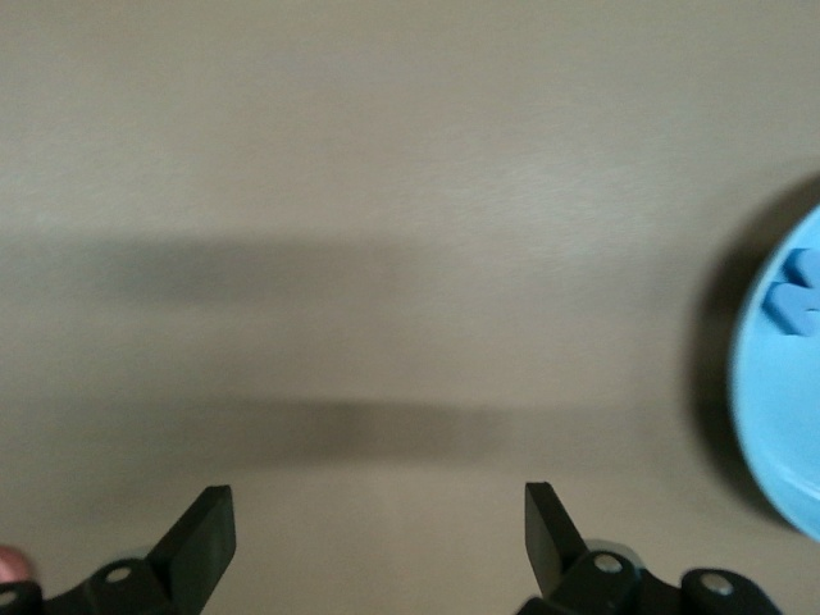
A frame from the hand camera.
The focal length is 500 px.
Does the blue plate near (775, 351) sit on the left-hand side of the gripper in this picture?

Nope

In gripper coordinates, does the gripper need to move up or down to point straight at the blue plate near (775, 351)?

up

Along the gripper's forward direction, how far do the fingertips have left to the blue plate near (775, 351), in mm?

80

